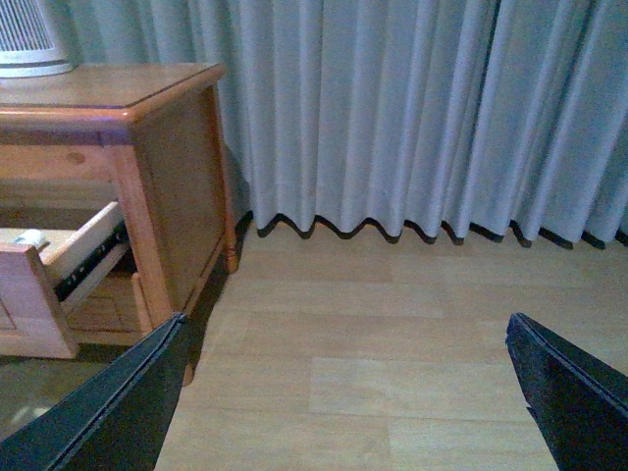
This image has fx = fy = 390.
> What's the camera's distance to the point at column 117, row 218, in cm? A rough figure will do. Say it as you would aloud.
Fifty-three centimetres
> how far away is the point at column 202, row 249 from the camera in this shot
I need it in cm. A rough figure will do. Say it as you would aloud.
Seventy-four centimetres
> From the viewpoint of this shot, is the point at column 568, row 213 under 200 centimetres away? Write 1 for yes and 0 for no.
1
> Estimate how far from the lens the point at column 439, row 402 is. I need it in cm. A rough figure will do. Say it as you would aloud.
Seventy centimetres
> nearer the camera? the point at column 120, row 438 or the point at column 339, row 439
The point at column 120, row 438
